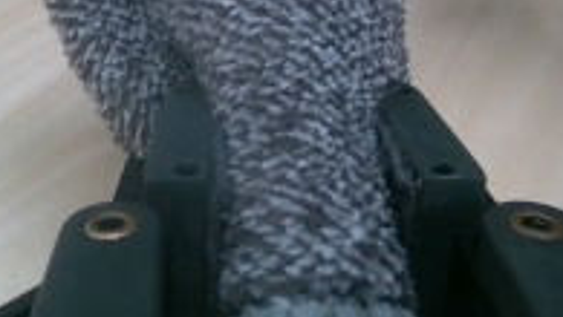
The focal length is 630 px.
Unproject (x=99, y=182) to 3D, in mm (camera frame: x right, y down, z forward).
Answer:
(-52, 7, 178)

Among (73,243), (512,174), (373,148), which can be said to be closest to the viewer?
(73,243)

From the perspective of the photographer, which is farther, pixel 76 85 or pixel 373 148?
pixel 76 85

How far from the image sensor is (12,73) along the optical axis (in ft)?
0.612

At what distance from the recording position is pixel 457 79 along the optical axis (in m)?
0.245

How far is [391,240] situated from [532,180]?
0.163 m

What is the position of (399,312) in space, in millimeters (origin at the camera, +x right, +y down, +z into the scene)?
(14, 19, 82)

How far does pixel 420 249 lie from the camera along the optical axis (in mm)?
83

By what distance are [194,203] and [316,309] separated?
0.019 metres

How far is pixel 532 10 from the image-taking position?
283mm

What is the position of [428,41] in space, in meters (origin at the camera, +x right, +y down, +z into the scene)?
(0.058, -0.047, 0.251)

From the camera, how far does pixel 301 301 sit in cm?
7.9

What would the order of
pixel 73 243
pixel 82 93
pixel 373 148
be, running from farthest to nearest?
pixel 82 93
pixel 373 148
pixel 73 243

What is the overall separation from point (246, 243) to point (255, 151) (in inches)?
0.52

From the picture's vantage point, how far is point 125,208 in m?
0.075

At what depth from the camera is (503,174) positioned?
0.228 m

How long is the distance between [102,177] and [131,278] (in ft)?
0.398

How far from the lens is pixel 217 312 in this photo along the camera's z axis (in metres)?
0.082

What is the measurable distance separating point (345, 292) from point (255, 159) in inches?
0.84

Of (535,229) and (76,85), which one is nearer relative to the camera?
(535,229)

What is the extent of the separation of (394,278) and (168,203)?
0.098ft

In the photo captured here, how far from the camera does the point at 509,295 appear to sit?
68 mm

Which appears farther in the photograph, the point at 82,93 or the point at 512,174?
the point at 512,174
